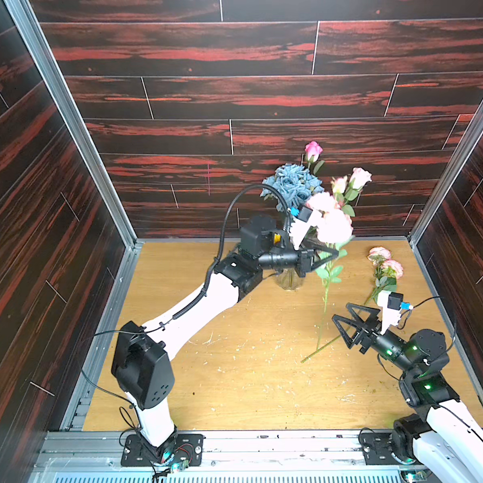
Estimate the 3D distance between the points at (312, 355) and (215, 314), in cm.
47.6
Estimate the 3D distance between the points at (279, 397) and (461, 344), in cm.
64.9
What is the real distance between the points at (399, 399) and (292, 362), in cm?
31.4
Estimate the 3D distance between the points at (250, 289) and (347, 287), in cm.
60.4
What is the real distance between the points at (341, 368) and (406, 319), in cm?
33.3
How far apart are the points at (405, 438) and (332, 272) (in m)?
0.405
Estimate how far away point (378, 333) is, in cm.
63.0
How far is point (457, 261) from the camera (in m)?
0.987
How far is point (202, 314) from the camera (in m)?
0.515
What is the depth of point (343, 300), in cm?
108.2
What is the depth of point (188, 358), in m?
0.912
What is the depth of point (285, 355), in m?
0.917
